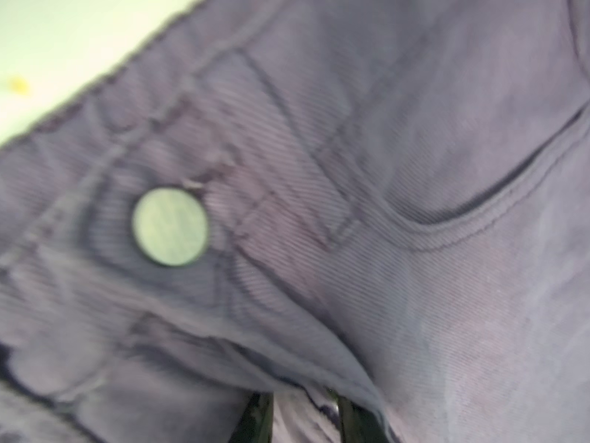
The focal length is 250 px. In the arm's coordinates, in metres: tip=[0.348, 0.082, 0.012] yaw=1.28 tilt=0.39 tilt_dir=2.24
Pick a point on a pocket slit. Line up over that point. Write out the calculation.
Pocket slit: at (496, 191)
Where the gripper would land: (302, 385)
Error right in the image ≈ 0.073 m
Error up in the image ≈ 0.068 m
Image right, in the arm's axes = (cos(yaw), sin(yaw)) = (cos(1.28), sin(1.28)) = (0.287, 0.958)
Image up, in the arm's axes = (-sin(yaw), cos(yaw)) = (-0.958, 0.287)
Move = error right × image right + error up × image up = 0.073 × (0.287, 0.958) + 0.068 × (-0.958, 0.287) = (-0.044, 0.089) m
New position = tip + move = (0.348, 0.082) + (-0.044, 0.089) = (0.304, 0.171) m
Length of the move = √((-0.044)² + 0.089²) = 0.099 m
Lined up before moving (within 0.02 m)? 0.099 ≥ 0.02, so no
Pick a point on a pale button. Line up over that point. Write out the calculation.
Pale button: at (169, 226)
Where the gripper would land: (302, 385)
Error right in the image ≈ -0.043 m
Error up in the image ≈ 0.056 m
Image right, in the arm's axes = (cos(yaw), sin(yaw)) = (cos(1.28), sin(1.28)) = (0.287, 0.958)
Image up, in the arm's axes = (-sin(yaw), cos(yaw)) = (-0.958, 0.287)
Move = error right × image right + error up × image up = -0.043 × (0.287, 0.958) + 0.056 × (-0.958, 0.287) = (-0.066, -0.025) m
New position = tip + move = (0.348, 0.082) + (-0.066, -0.025) = (0.282, 0.057) m
Length of the move = √((-0.066)² + (-0.025)²) = 0.071 m
Lined up before moving (within 0.02 m)? 0.071 ≥ 0.02, so no
